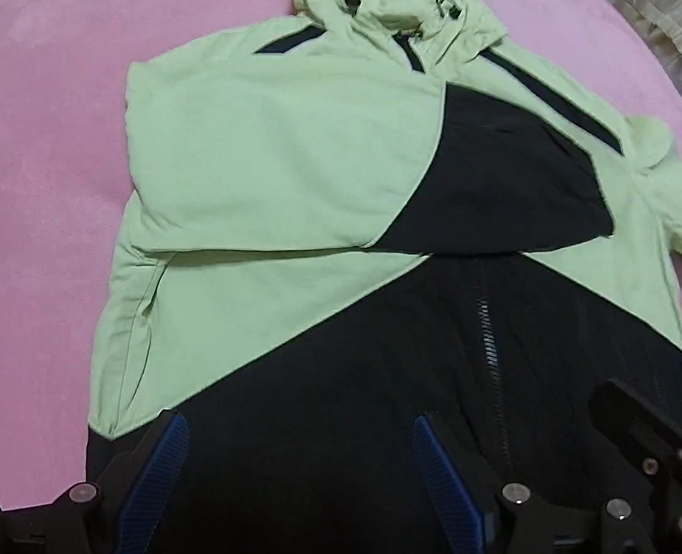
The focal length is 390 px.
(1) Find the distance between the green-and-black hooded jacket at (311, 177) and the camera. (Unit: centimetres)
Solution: 27.9
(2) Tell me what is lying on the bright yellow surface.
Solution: The surface is pink rather than yellow, and a jacket is lying on it.
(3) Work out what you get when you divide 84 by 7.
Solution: Dividing 84 by 7 gives 12.
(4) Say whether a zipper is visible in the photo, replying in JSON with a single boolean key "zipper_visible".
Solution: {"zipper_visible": true}
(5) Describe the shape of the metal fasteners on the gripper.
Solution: The metal fasteners on the gripper are round.
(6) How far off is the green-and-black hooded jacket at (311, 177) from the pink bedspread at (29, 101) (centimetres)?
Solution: 33.7
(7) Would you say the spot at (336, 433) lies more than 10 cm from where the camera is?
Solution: Yes.
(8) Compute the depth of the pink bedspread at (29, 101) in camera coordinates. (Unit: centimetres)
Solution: 28.9
